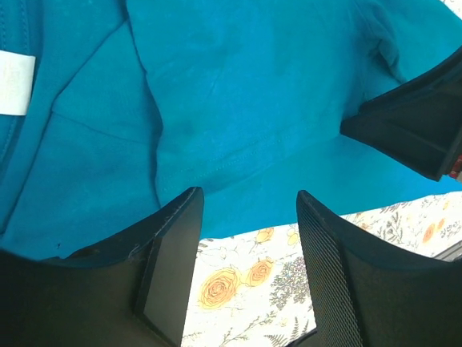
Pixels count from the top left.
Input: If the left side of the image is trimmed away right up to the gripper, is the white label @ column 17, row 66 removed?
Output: Yes
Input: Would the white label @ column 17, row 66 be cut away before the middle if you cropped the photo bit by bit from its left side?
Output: Yes
